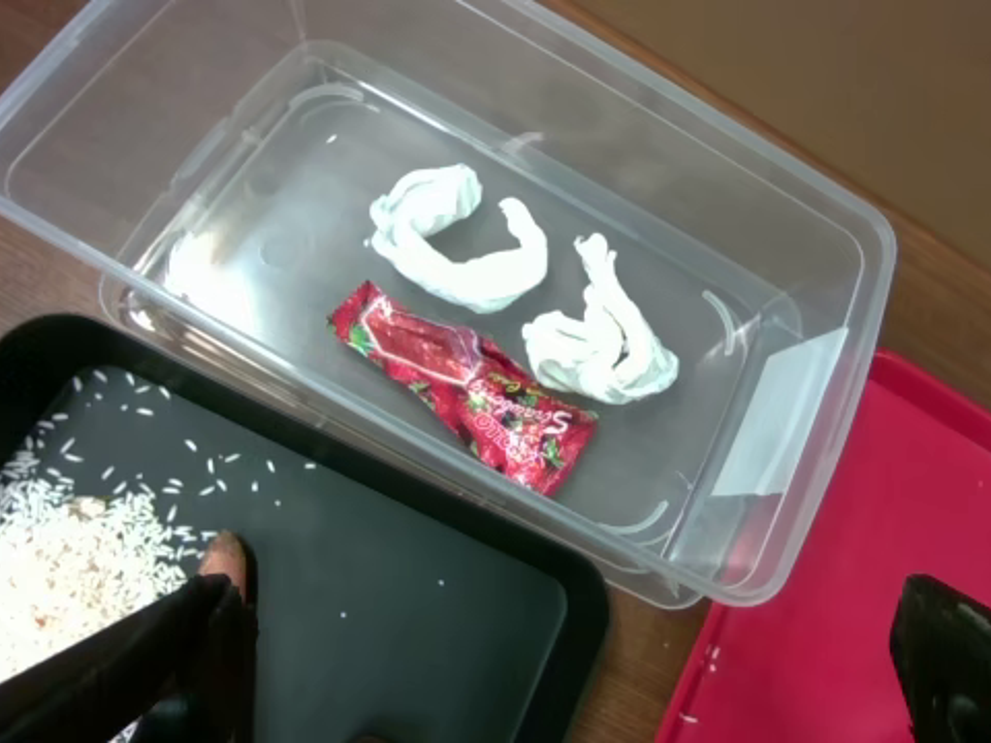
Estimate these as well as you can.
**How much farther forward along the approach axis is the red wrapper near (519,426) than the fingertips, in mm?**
Roughly 207mm.

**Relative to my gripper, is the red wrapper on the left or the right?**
Left.

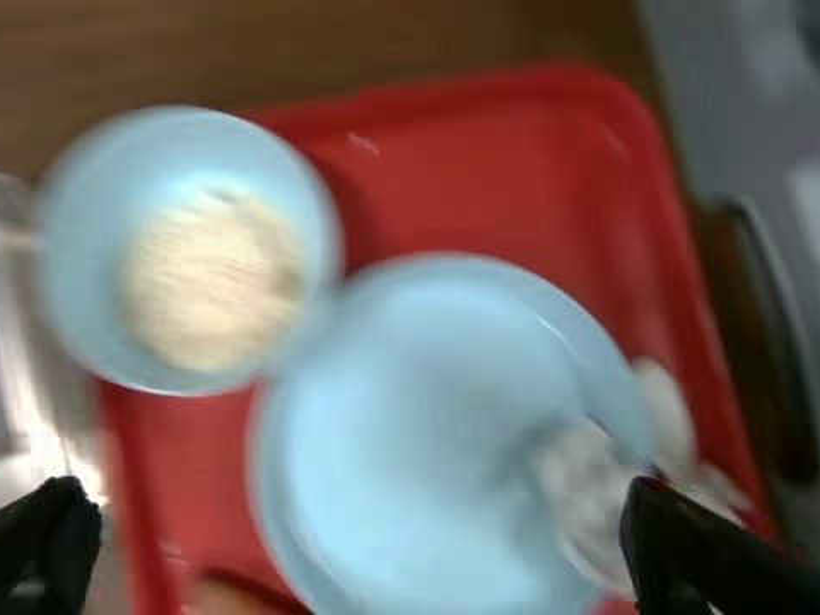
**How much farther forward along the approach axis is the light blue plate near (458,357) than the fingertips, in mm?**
Roughly 168mm.

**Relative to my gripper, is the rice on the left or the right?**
Left.

